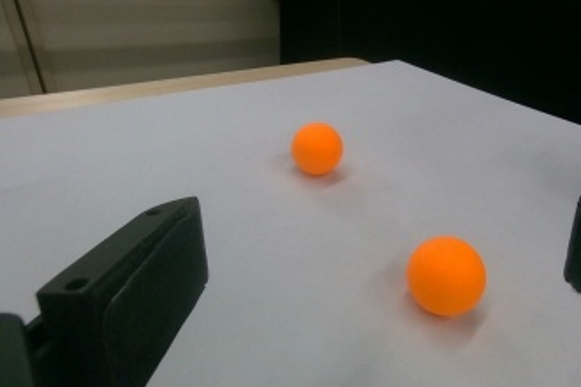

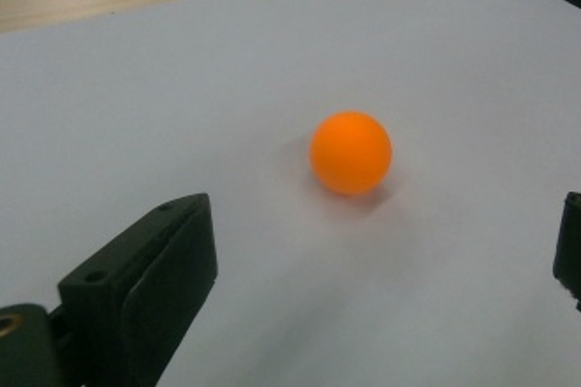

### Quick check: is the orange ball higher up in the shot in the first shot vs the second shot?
no

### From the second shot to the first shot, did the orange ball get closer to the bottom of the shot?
yes

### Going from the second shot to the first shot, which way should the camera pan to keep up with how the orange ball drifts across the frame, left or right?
right

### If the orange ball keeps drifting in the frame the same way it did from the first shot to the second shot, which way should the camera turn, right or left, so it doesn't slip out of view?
left

